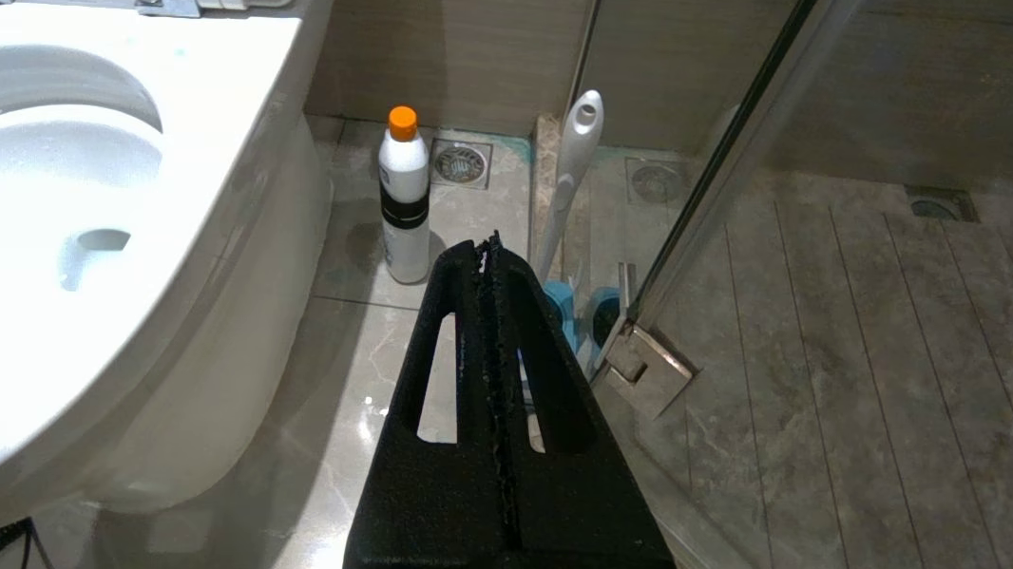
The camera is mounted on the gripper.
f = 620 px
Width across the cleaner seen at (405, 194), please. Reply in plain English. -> In reality, the cleaner seen at (405, 194) is 58 mm wide.
